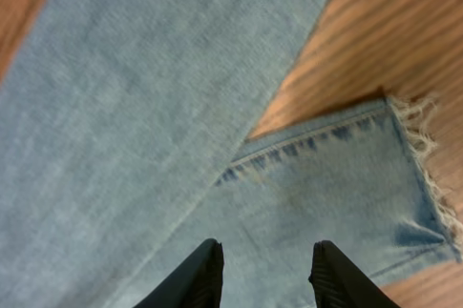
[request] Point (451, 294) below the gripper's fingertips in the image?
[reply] Yes.
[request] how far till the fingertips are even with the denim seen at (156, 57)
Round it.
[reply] Roughly 13 cm.
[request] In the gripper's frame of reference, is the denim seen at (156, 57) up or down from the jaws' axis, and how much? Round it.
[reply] Move the gripper 4 cm up.
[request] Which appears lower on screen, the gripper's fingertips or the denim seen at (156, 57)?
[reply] In the picture, the gripper's fingertips appear lower than the denim seen at (156, 57).
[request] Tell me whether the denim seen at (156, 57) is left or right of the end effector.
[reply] My answer: left.
